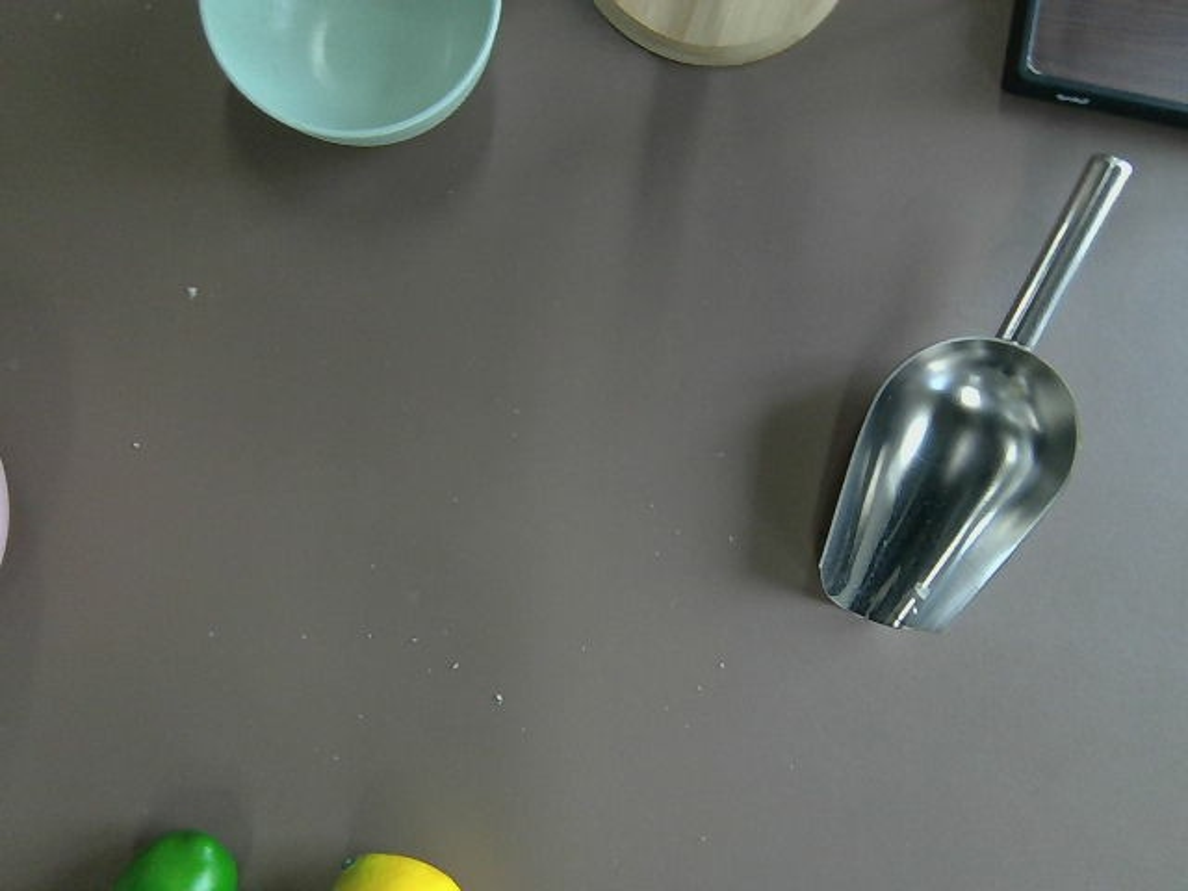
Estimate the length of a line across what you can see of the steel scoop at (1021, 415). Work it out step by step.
True span ~ 8.3 cm
Opposite edges: (936, 346), (1073, 457)
Apparent span = sqrt((1073 - 936)**2 + (457 - 346)**2) = 176 px
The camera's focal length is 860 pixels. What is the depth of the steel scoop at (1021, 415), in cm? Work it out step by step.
Depth = focal length * true span / apparent span = 860 * 8.3 / 176 = 40.6 cm
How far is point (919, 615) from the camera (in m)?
0.422
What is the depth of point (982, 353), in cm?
40.0
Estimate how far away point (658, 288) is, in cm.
44.1
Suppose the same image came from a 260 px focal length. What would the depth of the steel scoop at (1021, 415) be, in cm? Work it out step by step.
Depth = focal length * true span / apparent span = 260 * 8.3 / 176 = 12.3 cm
